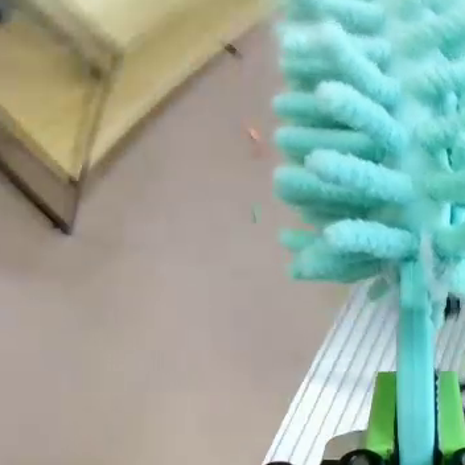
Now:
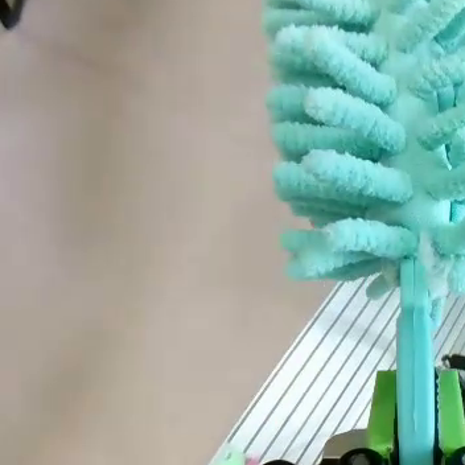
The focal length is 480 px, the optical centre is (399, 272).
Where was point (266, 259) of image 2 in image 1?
[265, 340]
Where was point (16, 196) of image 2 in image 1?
[100, 330]
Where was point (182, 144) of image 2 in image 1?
[193, 280]
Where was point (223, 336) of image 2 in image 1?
[247, 394]
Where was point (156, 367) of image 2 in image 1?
[207, 420]
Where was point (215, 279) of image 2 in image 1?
[234, 358]
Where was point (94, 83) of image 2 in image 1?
[130, 256]
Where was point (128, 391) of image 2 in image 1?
[191, 437]
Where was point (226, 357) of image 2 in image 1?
[252, 407]
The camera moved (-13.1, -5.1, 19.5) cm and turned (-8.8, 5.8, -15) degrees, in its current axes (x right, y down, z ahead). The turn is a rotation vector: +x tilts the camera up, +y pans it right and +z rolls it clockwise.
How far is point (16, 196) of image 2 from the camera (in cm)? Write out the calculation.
Match in image 1: (100, 330)
Lens distortion: too large to triangulate
Depth ≈ 25.3 cm
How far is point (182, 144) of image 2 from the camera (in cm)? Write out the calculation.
Match in image 1: (193, 280)
Lens distortion: too large to triangulate
Depth ≈ 35.2 cm
